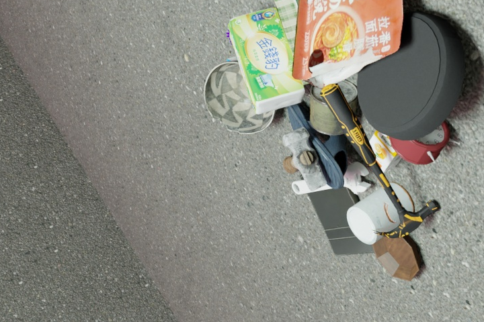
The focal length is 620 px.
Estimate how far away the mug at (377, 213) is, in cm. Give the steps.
Edges: (352, 233), (409, 194)
Physical size ≈ 13.3 cm
Size in pixels = √((409 − 352)² + (233 − 194)²) = 69 px
Depth = focal length × physical size / size in pixels = 620 × 13.3 / 69 = 119.5 cm
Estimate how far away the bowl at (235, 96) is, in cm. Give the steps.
Edges: (213, 68), (261, 131)
Physical size ≈ 18.2 cm
Size in pixels = √((261 − 213)² + (131 − 68)²) = 79 px
Depth = focal length × physical size / size in pixels = 620 × 18.2 / 79 = 142.8 cm
